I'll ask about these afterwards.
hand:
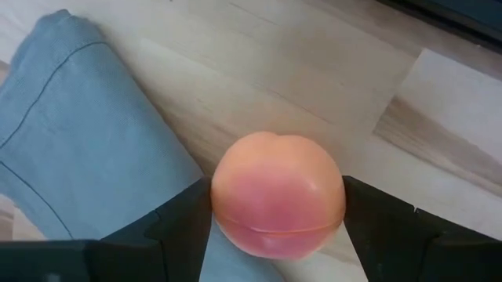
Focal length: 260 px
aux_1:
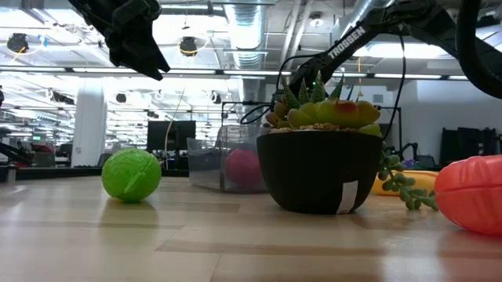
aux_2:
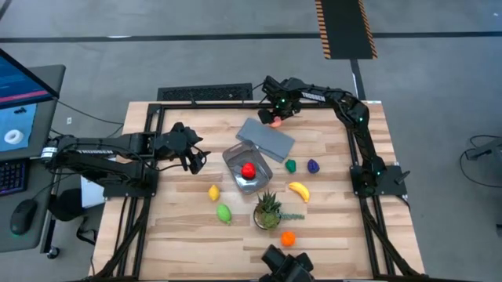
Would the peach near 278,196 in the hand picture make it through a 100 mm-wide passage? Yes
